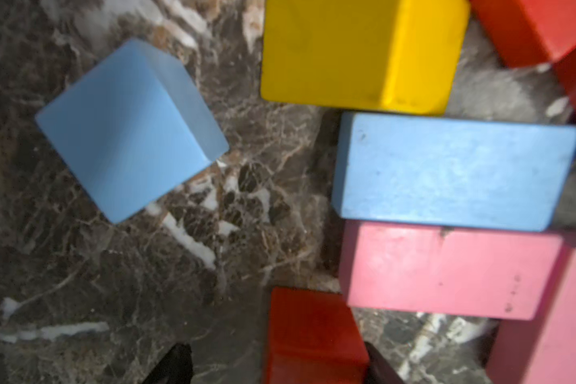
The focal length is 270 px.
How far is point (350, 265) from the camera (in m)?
0.09
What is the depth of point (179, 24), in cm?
8.1
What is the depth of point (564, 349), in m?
0.09
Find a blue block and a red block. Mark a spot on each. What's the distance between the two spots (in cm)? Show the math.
Blue block: at (133, 132), depth: about 6.2 cm
Red block: at (315, 352), depth: about 7.9 cm
Difference across the image: about 7.1 cm
Depth difference = 7.9 - 6.2 = 1.7 cm
Total distance = sqrt(difference across the image^2 + depth difference^2) = sqrt(7.1^2 + 1.7^2) = 7.3 cm
